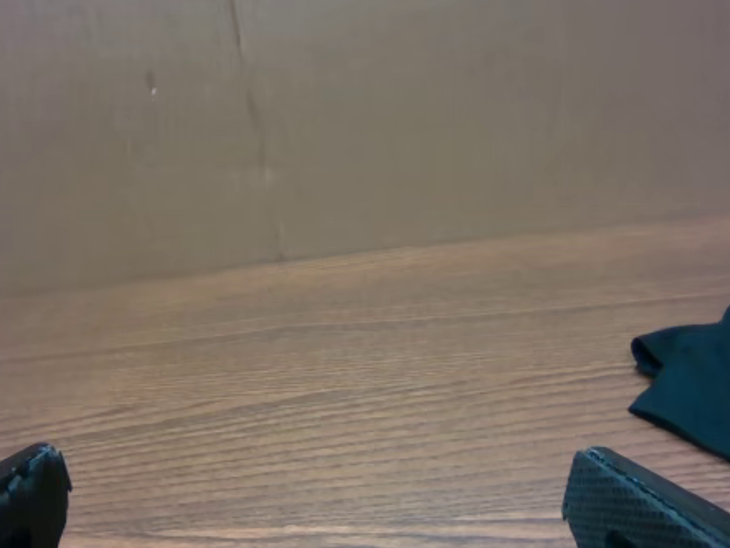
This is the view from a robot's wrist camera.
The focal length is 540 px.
depth from camera for the spot at (194,156)
Use a full sentence.
From the lens, the spot at (194,156) is about 580 mm away.
Camera distance of the spot at (672,341)? Use a full sentence.
The spot at (672,341) lies at roughly 391 mm from the camera.
The spot at (513,230) to the spot at (194,156), how far? Use a full sentence.
The 3D distance between the spot at (513,230) and the spot at (194,156) comes to 370 mm.
Tell me if the spot at (464,323) is nearer to the camera than 700 mm. Answer yes or no.
yes
distance from camera to the spot at (581,494)? Use a full sentence.
Looking through the camera, the spot at (581,494) is about 94 mm away.
Measured from the camera, is the spot at (606,432) farther than the spot at (513,230)? Answer yes or no.
no
